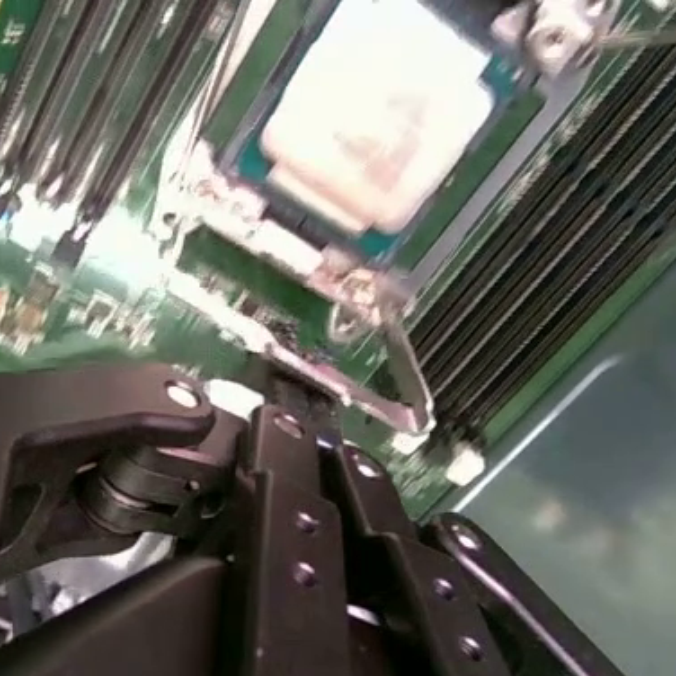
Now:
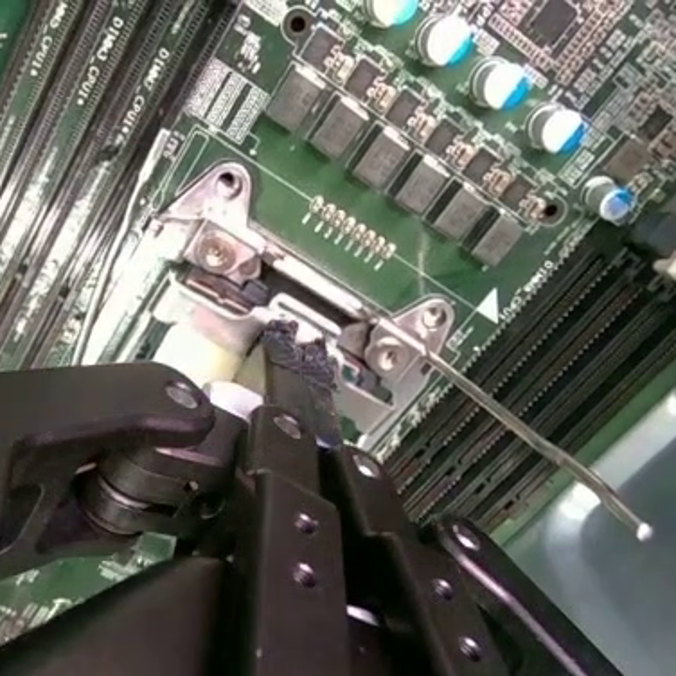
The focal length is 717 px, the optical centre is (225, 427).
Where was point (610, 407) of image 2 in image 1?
out of view
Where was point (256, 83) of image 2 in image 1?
out of view
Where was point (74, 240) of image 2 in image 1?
out of view
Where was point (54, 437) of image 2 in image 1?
on the gripper
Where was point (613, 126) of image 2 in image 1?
out of view
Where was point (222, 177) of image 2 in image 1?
out of view
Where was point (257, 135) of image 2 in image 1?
out of view
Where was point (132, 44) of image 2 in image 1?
out of view
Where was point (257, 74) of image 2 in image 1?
out of view
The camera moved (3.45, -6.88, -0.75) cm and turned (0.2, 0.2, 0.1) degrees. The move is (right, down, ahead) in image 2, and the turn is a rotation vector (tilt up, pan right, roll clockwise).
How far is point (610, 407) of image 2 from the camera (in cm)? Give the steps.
Same point in image 1: out of view, so can't triangulate
Estimated depth: about 17.3 cm
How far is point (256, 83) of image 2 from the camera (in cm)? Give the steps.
Same point in image 1: out of view, so can't triangulate
Estimated depth: about 13.9 cm
